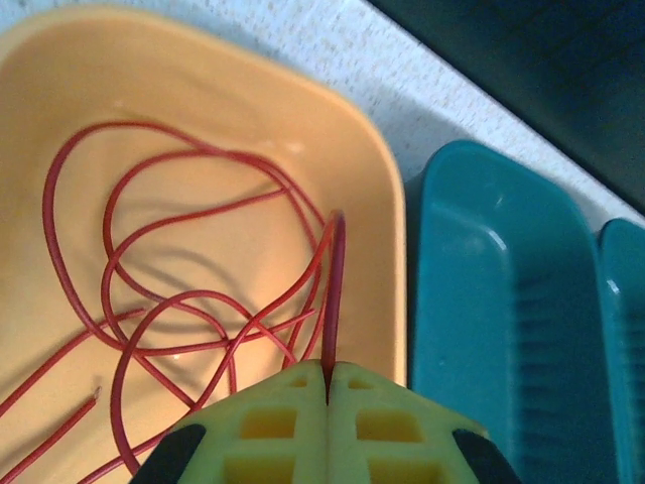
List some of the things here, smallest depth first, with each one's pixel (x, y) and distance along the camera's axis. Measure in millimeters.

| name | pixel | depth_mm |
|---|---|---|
| yellow plastic bin | [62, 71] | 141 |
| teal plastic bin | [506, 331] | 296 |
| teal plastic bin | [622, 242] | 331 |

